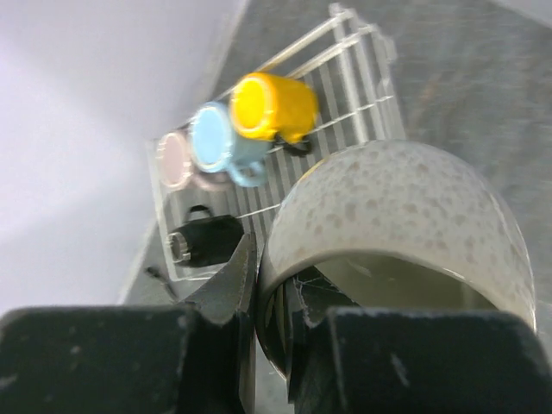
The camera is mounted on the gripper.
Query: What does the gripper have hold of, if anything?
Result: A speckled whitish cup or bowl
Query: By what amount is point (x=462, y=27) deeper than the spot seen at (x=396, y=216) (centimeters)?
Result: 29 cm
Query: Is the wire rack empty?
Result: No, there are several mugs in it.
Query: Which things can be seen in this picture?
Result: A white wire rack with yellow, light blue, pinkish and black mugs, a speckled whitish cup or bowl, dark gripper fingers and a grey surface.
